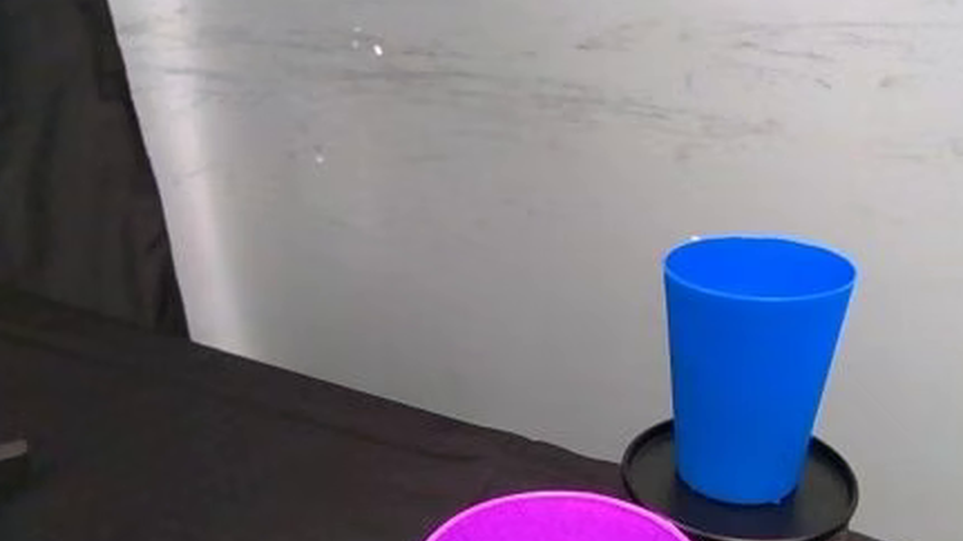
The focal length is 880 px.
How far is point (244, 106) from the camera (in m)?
0.950
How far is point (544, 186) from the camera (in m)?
0.804
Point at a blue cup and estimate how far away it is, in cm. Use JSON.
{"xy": [756, 305], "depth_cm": 27.0}
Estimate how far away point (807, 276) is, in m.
0.314
